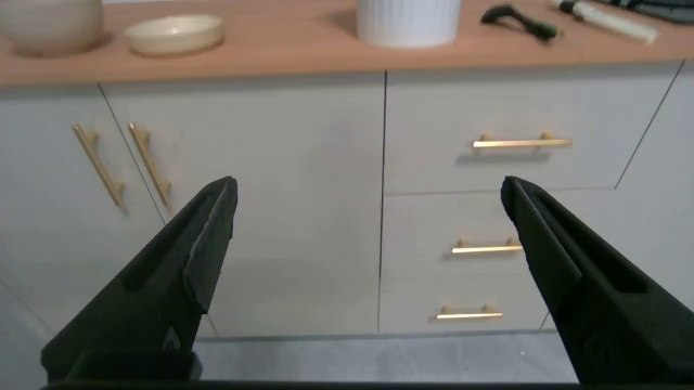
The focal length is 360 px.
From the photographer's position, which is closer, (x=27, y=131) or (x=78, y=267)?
(x=27, y=131)

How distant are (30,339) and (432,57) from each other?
1.055 m

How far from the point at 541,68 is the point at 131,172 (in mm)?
607

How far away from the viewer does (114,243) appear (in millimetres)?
657

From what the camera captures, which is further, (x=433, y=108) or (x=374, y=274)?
(x=374, y=274)

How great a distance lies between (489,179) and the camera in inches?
22.19

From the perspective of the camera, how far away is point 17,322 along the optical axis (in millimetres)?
792

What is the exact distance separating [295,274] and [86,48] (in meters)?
0.497

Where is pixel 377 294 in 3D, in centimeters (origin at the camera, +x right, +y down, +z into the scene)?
(6.2, 20.6, 73.8)

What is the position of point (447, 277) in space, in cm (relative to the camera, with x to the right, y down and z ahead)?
(19.7, 16.5, 70.8)

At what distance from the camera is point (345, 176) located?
553 mm

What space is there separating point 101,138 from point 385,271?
0.519m

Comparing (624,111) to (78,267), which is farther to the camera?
(78,267)

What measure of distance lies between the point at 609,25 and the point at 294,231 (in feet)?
1.861

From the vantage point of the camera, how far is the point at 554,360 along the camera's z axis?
33.83 inches

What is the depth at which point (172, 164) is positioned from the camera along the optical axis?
540mm

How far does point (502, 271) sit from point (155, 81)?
2.215ft

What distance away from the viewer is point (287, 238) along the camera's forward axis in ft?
2.099

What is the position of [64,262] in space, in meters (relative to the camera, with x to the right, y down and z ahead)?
(-0.558, 0.134, 0.695)

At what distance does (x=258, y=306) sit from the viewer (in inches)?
30.54

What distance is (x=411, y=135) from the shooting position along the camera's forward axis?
51.2 cm
